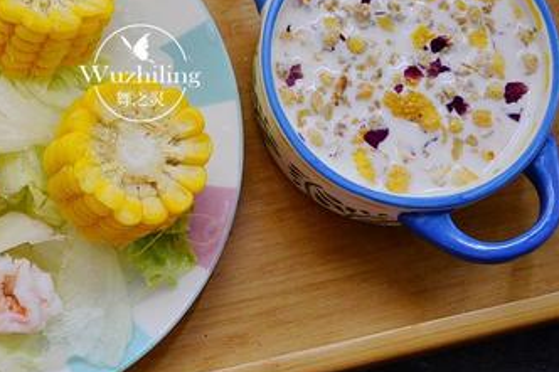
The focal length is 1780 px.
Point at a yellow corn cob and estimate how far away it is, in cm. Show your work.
Position in the image: (127, 164)
Edge pixels: (58, 204), (202, 116)
Apparent size = √((202 − 58)² + (204 − 116)²) = 169 px
Actual size ≈ 5.9 cm
Depth = focal length × actual size ÷ apparent size = 1780 × 5.9 ÷ 169 = 62.1 cm
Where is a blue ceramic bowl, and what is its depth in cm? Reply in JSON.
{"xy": [315, 167], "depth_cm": 61.9}
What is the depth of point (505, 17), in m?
0.639
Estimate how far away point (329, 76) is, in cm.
63.1
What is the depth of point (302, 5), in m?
0.637
